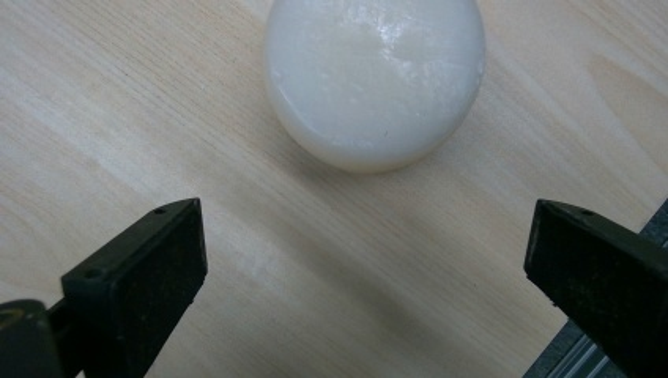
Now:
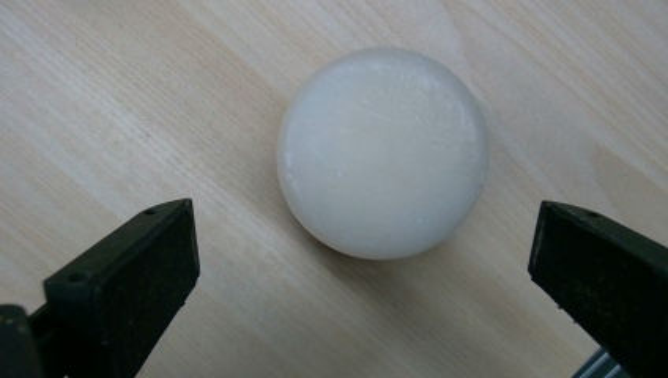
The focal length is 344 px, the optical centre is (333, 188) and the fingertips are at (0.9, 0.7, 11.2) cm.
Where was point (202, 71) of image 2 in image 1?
[179, 3]
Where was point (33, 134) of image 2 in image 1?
[3, 81]
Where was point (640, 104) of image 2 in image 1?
[636, 7]
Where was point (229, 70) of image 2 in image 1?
out of view
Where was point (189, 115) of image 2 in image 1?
[169, 50]
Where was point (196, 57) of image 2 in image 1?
out of view
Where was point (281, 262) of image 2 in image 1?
[276, 199]
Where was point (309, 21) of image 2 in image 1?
out of view
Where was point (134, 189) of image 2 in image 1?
[115, 133]
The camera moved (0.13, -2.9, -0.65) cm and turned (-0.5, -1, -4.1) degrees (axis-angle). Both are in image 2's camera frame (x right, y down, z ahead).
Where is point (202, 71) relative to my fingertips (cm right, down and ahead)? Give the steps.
Same point in image 1: (179, 3)
Lens distortion: small
Corrected for the turn = (179, 3) rotated by (0.5, 1, 4.1) degrees = (199, -10)
Disparity in y = -10 - 71 = -81 px
Pixels from centre = -10 - 188 = -198 px
Depth = (focal length × move down - pixels from centre × move ahead) / disparity = (344 × (-2.9) - (-198) × (-0.65)) / (-81) = (-997.6 - 128.7) / (-81) = -1126.3 / (-81) = 13.9 cm
Right of the camera = (x - centre x) × depth / focal length = (202 - 333) × 13.9 / 344 = -5.3 cm
Down from the camera = (y - centre y) × depth / focal length = (71 - 188) × 13.9 / 344 = -4.7 cm
Offset = (right, down, depth) - fingertips = (-5.3, -4.7, 13.9) - (0.9, 0.7, 11.2) = (-6.2, -5.4, 2.7) cm
Would closing now pinch that exact spot? no
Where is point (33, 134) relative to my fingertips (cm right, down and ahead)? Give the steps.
Same point in image 1: (3, 81)
Lens distortion: small
Corrected for the turn = (3, 81) rotated by (0.5, 1, 4.1) degrees = (22, 57)
Disparity in y = 57 - 134 = -77 px
Pixels from centre = 57 - 188 = -131 px
Depth = (focal length × move down - pixels from centre × move ahead) / disparity = (344 × (-2.9) - (-131) × (-0.65)) / (-77) = (-997.6 - 85.15) / (-77) = -1082.75 / (-77) = 14.1 cm
Right of the camera = (x - centre x) × depth / focal length = (33 - 333) × 14.1 / 344 = -12.3 cm
Down from the camera = (y - centre y) × depth / focal length = (134 - 188) × 14.1 / 344 = -2.2 cm
Offset = (right, down, depth) - fingertips = (-12.3, -2.2, 14.1) - (0.9, 0.7, 11.2) = (-13.2, -2.9, 2.9) cm
Would closing now pinch that exact spot? no
